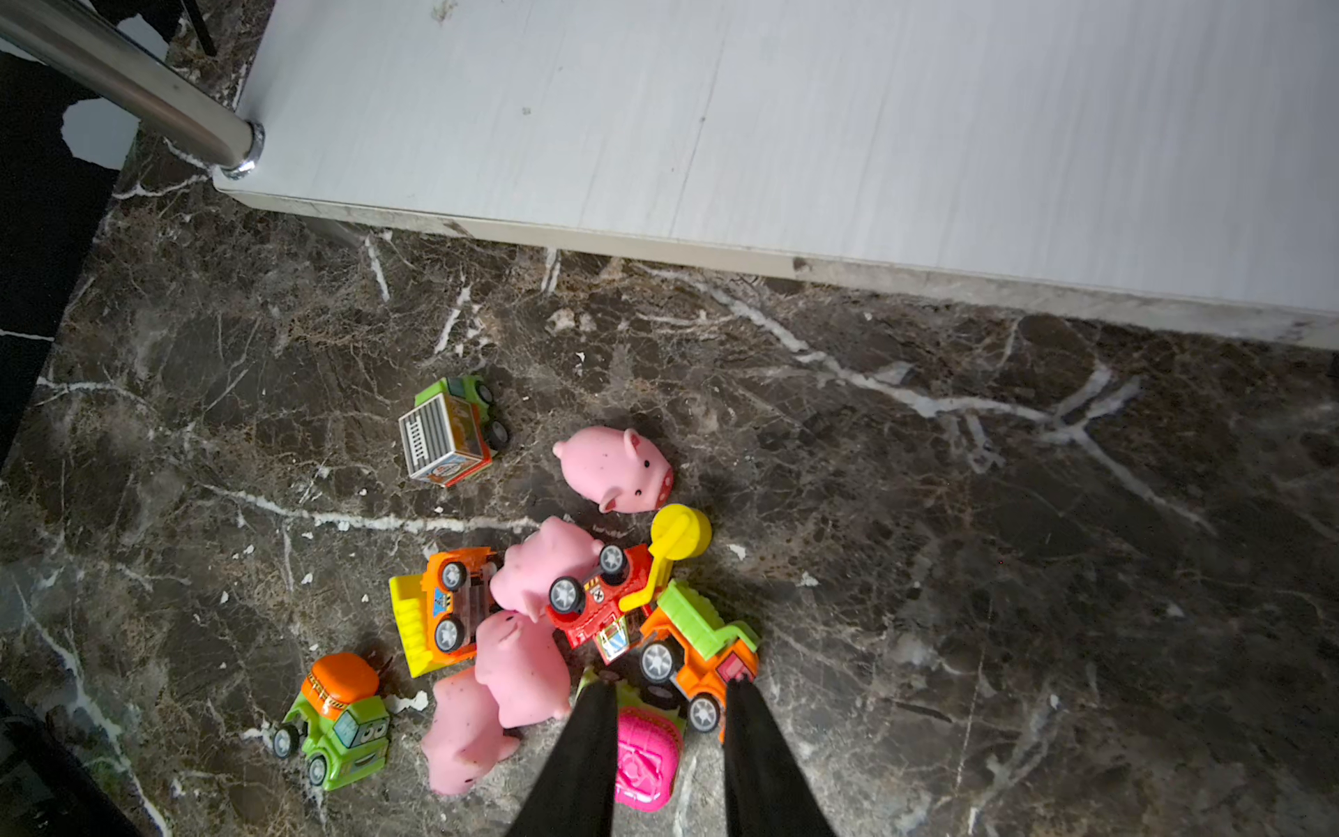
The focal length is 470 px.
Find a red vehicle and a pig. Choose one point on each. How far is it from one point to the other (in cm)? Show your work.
Red vehicle: pixel (588, 614), depth: about 18.1 cm
Pig: pixel (616, 469), depth: about 18.9 cm
Difference in the image plane: about 5.3 cm
Depth difference = 18.9 - 18.1 = 0.8 cm
Distance = sqrt(difference in the image plane^2 + depth difference^2) = sqrt(5.3^2 + 0.8^2) = 5.4 cm
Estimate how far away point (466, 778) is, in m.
0.19
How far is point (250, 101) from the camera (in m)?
0.25
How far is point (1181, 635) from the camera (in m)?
0.15
